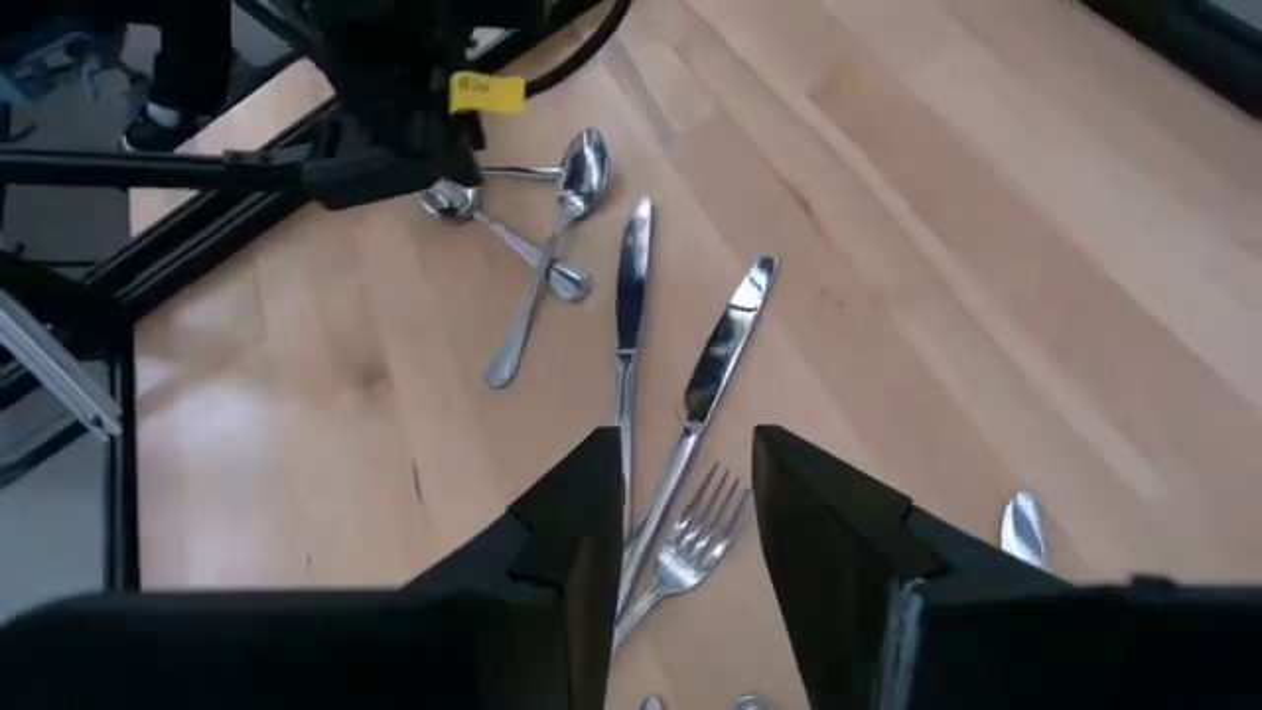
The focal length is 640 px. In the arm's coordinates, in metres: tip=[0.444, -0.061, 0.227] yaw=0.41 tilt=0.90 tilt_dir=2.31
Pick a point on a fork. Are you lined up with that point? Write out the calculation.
Fork: at (689, 533)
Going straight down, the gripper lands at: (836, 596)
Gap right in the picture ≈ -0.068 m
Gap up in the picture ≈ 0.033 m
Picture right, in the arm's axes = (cos(yaw), sin(yaw)) = (cos(0.41), sin(0.41)) = (0.917, 0.399)
Picture up, in the arm's axes = (-sin(yaw), cos(yaw)) = (-0.399, 0.917)
Move = gap right * picture right + gap up * picture up = -0.068 * (0.917, 0.399) + 0.033 * (-0.399, 0.917) = (-0.076, 0.003) m
Goal = tip + move = (0.444, -0.061) + (-0.076, 0.003) = (0.368, -0.058) m
Length of the move = sqrt((-0.076)^2 + 0.003^2) = 0.076 m
Lined up (within 0.02 m)? 0.076 >= 0.02, so no
